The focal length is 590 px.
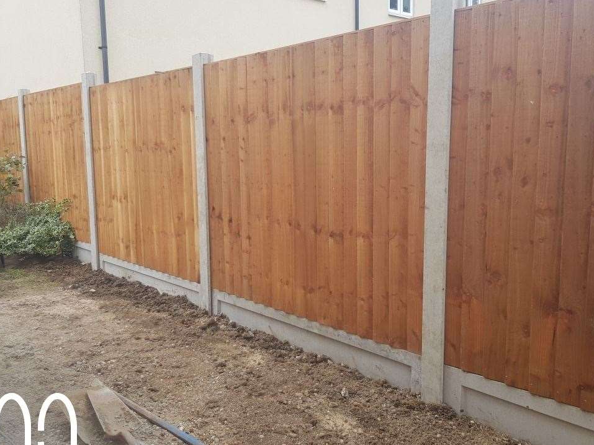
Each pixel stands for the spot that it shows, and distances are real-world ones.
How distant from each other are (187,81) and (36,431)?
3396 mm

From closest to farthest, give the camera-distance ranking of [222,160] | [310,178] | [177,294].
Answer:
1. [310,178]
2. [222,160]
3. [177,294]

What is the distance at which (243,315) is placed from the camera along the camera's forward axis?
526cm

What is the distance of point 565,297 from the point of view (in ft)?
9.25

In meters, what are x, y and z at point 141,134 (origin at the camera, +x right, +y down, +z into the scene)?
(-1.70, -0.96, 6.49)

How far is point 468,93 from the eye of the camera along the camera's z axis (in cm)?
317

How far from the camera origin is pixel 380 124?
146 inches

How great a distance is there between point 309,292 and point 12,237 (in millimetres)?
5512

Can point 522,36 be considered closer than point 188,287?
Yes

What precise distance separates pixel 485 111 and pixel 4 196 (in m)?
8.47

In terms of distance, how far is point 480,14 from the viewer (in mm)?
3106

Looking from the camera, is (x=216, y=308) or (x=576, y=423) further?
(x=216, y=308)

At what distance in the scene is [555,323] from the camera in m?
2.87

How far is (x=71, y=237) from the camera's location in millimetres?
8387

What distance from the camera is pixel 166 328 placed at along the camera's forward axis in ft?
17.8

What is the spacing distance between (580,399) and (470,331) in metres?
0.66

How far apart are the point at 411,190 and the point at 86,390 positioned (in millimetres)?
2498

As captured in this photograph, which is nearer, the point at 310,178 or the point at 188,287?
the point at 310,178

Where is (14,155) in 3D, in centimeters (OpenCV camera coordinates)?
(-463, -110, 979)

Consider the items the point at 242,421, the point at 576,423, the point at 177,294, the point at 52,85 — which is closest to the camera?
the point at 576,423

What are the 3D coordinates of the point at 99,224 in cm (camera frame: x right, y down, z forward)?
(-255, 2, 765)

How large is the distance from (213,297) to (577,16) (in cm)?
395

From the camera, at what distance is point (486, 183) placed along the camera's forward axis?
10.3ft
